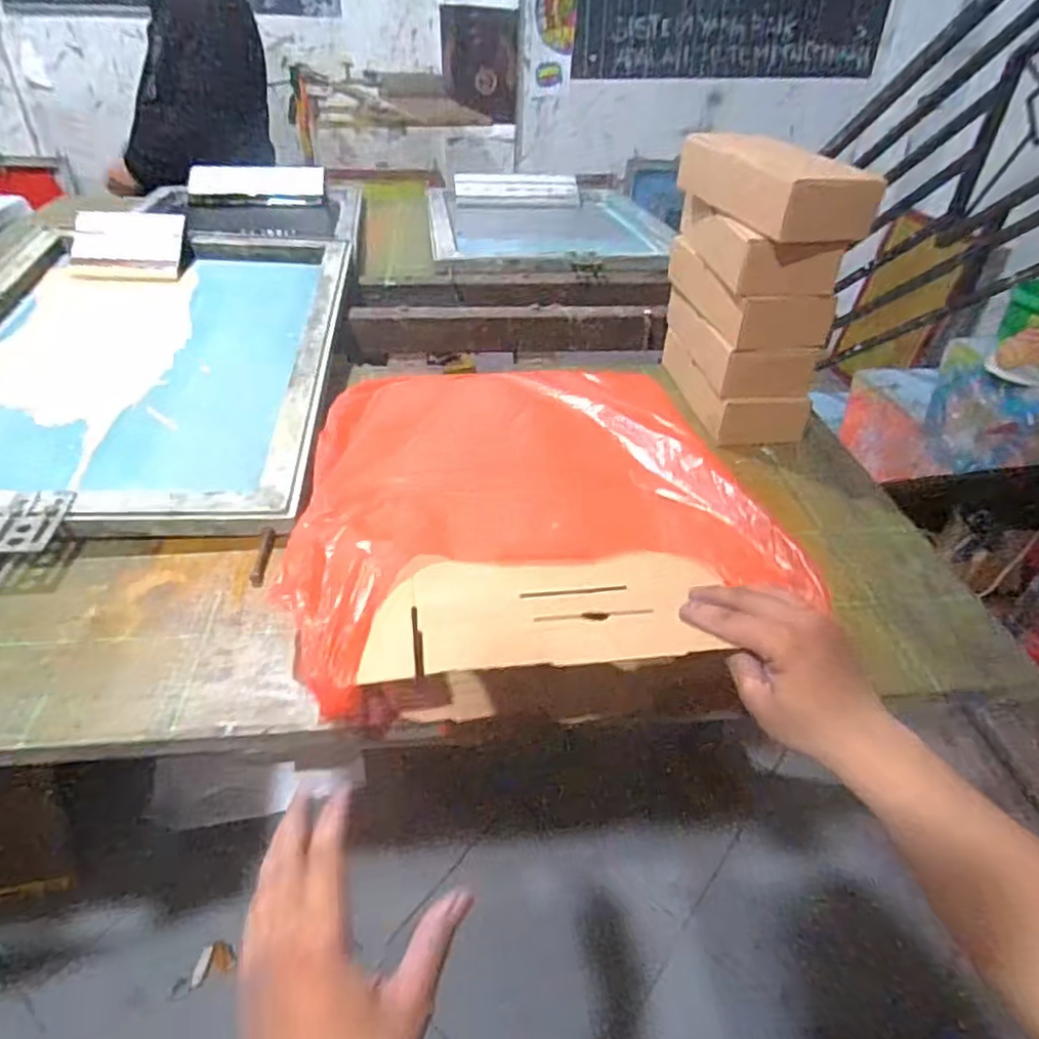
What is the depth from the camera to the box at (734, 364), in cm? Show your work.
Opposite edges: (667, 325), (811, 383)
Actual span parallel to the image plane ~ 19.8 cm
Span in pixels = sqrt((811 - 667)**2 + (383 - 325)**2) = 155 px
Focal length ~ 680 px
Depth = focal length * actual span / span in pixels = 680 * 19.8 / 155 = 86.9 cm
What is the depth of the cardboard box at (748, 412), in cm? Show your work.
Opposite edges: (661, 364), (804, 430)
Actual span parallel to the image plane ~ 20.6 cm
Span in pixels = sqrt((804 - 661)**2 + (430 - 364)**2) = 157 px
Depth = focal length * actual span / span in pixels = 680 * 20.6 / 157 = 89.2 cm
